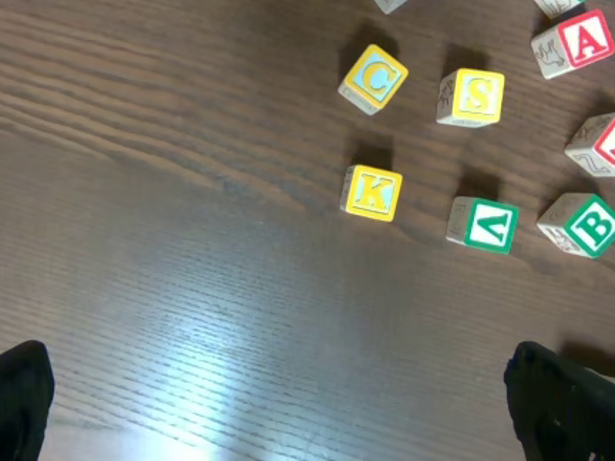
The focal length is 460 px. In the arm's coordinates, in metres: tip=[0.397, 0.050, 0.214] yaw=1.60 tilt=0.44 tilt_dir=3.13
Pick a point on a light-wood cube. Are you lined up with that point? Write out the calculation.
Light-wood cube: pixel (611, 142)
Spot straight below the gripper: (267, 248)
Error right in the picture ≈ 0.213 m
Error up in the picture ≈ 0.071 m
Picture right, in the arm's axes = (cos(yaw), sin(yaw)) = (cos(1.60), sin(1.60)) = (-0.029, 1.000)
Picture up, in the arm's axes = (-sin(yaw), cos(yaw)) = (-1.000, -0.029)
Move = error right * picture right + error up * picture up = 0.213 * (-0.029, 1.000) + 0.071 * (-1.000, -0.029) = (-0.077, 0.211) m
Goal = tip + move = (0.397, 0.050) + (-0.077, 0.211) = (0.320, 0.261) m
Length of the move = sqrt((-0.077)^2 + 0.211^2) = 0.225 m
Lined up (within 0.02 m)? 0.225 >= 0.02, so no
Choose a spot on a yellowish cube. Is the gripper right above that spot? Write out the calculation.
Yellowish cube: pixel (375, 78)
Spot straight below the gripper: (267, 248)
Error right in the picture ≈ 0.065 m
Error up in the picture ≈ 0.108 m
Picture right, in the arm's axes = (cos(yaw), sin(yaw)) = (cos(1.60), sin(1.60)) = (-0.029, 1.000)
Picture up, in the arm's axes = (-sin(yaw), cos(yaw)) = (-1.000, -0.029)
Move = error right * picture right + error up * picture up = 0.065 * (-0.029, 1.000) + 0.108 * (-1.000, -0.029) = (-0.110, 0.062) m
Goal = tip + move = (0.397, 0.050) + (-0.110, 0.062) = (0.287, 0.112) m
Length of the move = sqrt((-0.110)^2 + 0.062^2) = 0.126 m
Lined up (within 0.02 m)? 0.126 >= 0.02, so no
